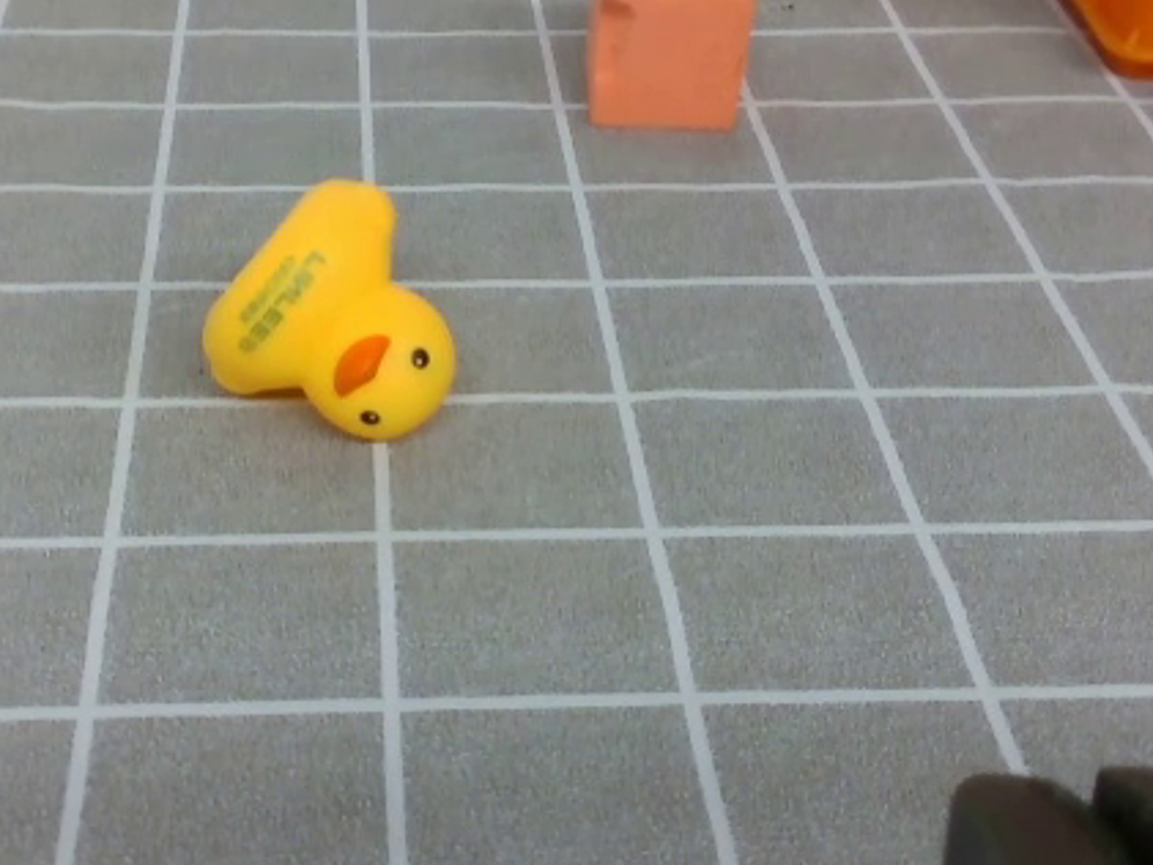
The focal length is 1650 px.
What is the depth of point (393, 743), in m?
0.263
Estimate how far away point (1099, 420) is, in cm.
32.9
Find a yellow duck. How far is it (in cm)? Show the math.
Position in the image: (310, 318)
Edges: (257, 250), (439, 404)
Apparent span = √((439 − 257)² + (404 − 250)²) = 238 px
Real span ≈ 4.4 cm
Distance from the camera = focal length × real span / apparent span = 1650 × 4.4 / 238 = 30.5 cm
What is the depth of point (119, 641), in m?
0.279
